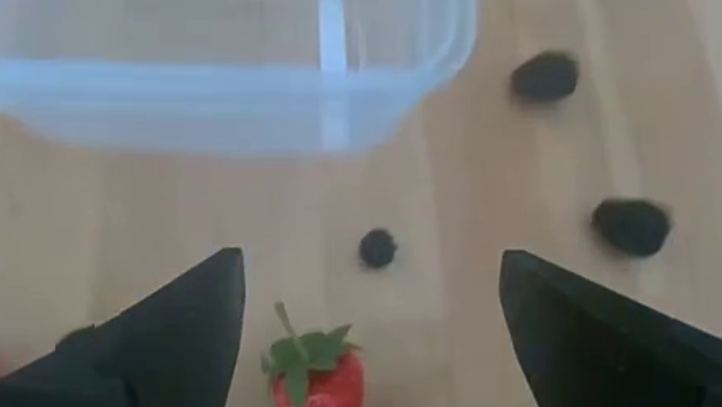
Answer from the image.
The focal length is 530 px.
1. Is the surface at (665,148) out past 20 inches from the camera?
No
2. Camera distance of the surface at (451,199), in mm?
222 millimeters.
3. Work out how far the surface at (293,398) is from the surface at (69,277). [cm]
Approximately 9.8 centimeters.
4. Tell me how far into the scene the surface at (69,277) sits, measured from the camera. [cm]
It's roughly 19.1 centimeters from the lens.
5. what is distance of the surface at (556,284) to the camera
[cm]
That's 8.8 centimeters.
